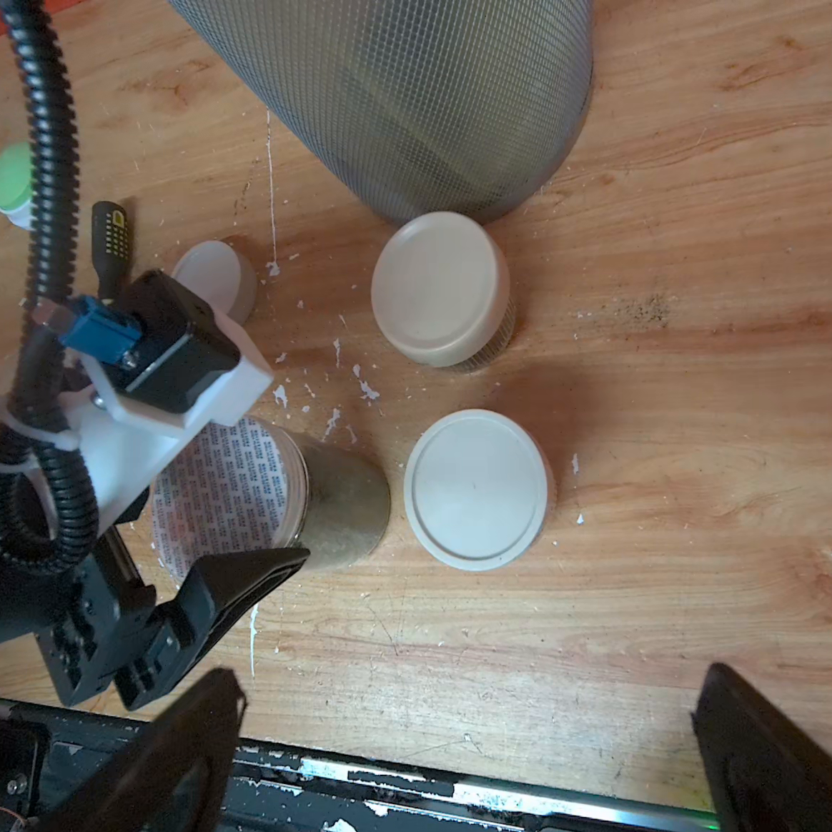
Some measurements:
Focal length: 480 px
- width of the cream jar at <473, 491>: 80 millimeters
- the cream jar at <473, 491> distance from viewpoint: 255 millimeters
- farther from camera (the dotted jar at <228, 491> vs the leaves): the leaves
